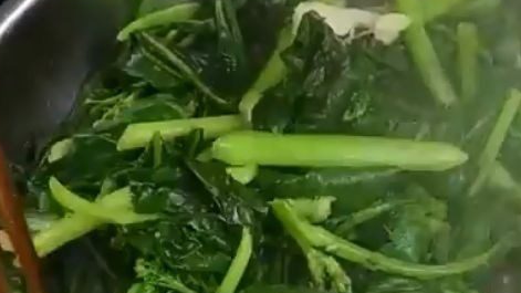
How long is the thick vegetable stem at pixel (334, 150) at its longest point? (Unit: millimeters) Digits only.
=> 83
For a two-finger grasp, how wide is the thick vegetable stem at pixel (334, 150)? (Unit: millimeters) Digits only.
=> 10
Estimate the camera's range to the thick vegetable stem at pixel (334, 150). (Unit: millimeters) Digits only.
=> 613
